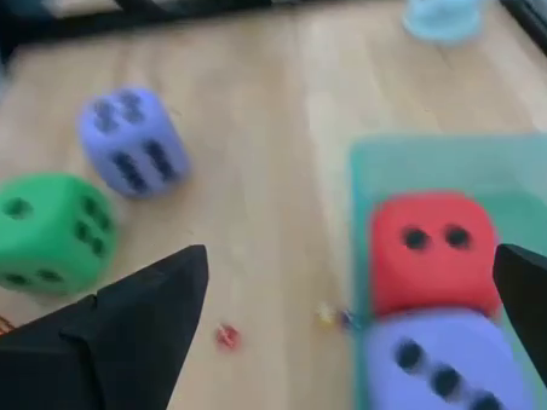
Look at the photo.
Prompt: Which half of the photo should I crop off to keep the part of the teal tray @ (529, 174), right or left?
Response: left

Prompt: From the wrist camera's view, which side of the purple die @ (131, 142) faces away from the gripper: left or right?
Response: left

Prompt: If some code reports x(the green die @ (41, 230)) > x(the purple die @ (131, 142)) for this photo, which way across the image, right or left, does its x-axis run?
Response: left

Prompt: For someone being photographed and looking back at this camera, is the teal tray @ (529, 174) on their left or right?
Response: left

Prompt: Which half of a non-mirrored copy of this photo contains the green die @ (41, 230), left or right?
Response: left

